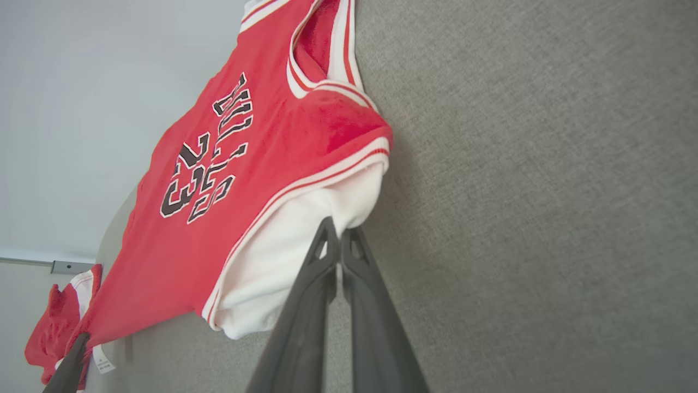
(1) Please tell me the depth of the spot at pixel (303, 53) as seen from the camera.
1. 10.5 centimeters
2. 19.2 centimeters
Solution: 2
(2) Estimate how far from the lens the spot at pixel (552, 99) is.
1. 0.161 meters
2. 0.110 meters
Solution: 2
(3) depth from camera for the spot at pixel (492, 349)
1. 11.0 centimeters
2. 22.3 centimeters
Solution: 1
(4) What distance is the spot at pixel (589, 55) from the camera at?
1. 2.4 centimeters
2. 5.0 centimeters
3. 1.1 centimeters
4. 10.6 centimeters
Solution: 4
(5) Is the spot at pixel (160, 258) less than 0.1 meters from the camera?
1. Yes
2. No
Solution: 2
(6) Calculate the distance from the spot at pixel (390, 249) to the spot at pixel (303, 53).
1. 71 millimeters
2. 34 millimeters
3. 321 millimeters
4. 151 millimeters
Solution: 4
